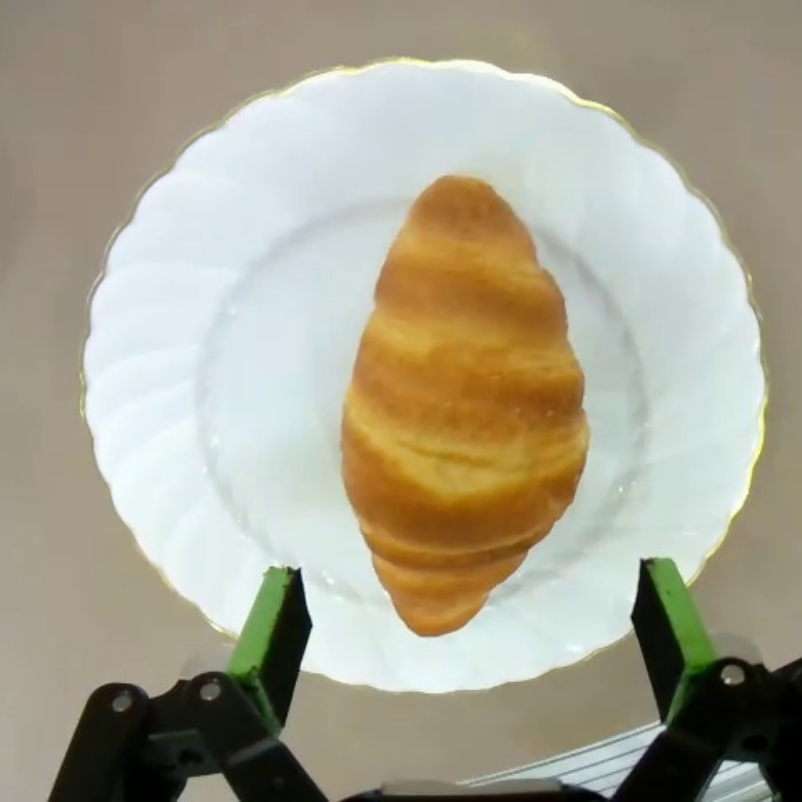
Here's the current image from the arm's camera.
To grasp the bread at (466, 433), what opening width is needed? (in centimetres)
Around 6.5 cm
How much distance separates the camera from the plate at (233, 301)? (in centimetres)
Around 16.9 cm
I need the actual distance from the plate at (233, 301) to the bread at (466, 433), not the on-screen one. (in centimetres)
Around 8.2 cm
